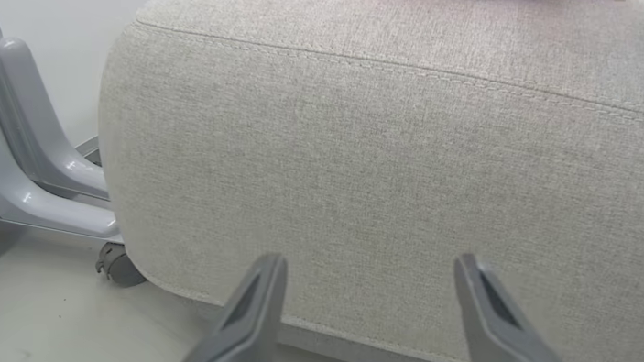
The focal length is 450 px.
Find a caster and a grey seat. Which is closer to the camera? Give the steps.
Caster: at (114, 266), depth ≈ 51.6 cm
Grey seat: at (370, 126), depth ≈ 26.5 cm
Comparison: 26.5 < 51.6
Closer to the camera: grey seat
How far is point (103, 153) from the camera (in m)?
0.340
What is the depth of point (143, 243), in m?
0.368
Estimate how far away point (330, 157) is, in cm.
27.6
